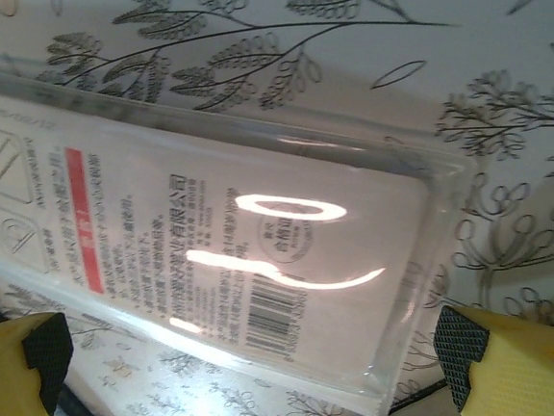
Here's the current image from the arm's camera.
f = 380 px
1. Where is the red bar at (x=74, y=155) vertically relative to where my hand is pointing, in the wrist camera image?
Up 1.3 in.
2. How much more must the gripper move forward for its fingers to be level with the red bar?
Approximately 1.3 in.
3. Which way should the end effector shift to line up with the red bar, left or right?
Left.
